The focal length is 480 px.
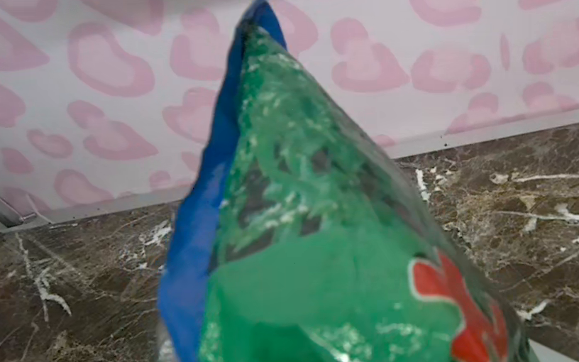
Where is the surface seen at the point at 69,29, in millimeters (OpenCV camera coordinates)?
(-176, -121, 493)

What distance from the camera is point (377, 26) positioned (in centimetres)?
43.1

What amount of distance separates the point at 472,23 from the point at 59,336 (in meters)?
0.448

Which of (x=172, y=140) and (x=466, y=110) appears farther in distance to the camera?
(x=172, y=140)

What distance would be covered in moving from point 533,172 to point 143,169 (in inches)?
16.50

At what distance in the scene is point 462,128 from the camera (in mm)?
469

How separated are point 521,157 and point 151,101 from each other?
1.188 ft

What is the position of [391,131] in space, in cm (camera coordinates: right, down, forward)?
(10.9, -4.9, 50.2)

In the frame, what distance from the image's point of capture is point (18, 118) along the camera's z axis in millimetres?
580

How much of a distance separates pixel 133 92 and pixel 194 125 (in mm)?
59

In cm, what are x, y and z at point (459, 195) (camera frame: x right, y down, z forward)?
(14.9, 1.2, 40.0)

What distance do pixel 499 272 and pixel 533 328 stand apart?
0.051 metres

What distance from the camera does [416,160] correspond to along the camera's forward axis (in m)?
0.452

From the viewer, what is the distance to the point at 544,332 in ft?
0.950

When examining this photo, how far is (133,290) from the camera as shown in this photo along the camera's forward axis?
1.632 feet

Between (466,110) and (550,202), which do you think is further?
(466,110)

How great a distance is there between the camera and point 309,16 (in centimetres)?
44.2

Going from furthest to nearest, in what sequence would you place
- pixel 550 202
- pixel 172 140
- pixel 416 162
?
1. pixel 172 140
2. pixel 416 162
3. pixel 550 202

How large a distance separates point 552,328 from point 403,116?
0.260m

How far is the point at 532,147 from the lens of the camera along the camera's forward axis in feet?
1.303

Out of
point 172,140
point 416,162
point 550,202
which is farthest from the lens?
point 172,140

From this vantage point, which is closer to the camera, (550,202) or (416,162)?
(550,202)

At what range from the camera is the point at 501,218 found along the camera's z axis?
365mm
